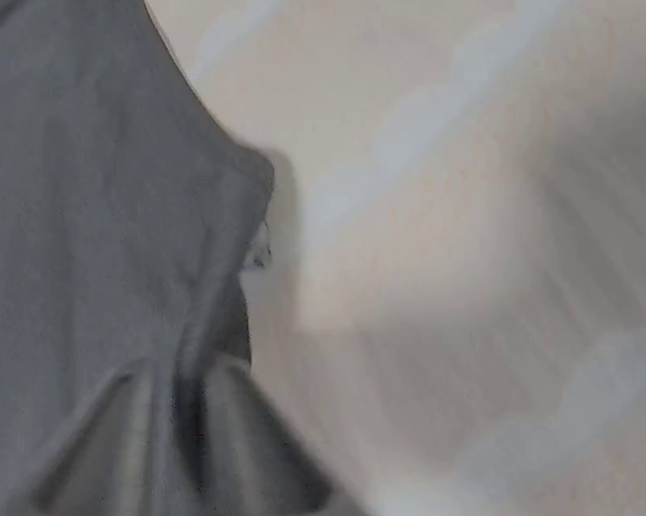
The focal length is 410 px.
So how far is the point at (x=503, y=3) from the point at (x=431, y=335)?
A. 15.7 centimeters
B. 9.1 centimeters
B
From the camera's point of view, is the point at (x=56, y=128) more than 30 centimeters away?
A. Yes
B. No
B
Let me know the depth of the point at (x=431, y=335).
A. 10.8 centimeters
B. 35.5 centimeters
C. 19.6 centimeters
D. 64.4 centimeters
A
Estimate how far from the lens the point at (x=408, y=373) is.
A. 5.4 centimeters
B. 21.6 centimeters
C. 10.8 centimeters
C
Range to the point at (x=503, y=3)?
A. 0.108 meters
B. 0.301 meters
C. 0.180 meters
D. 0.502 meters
A
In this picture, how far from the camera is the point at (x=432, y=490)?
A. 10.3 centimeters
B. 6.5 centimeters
A
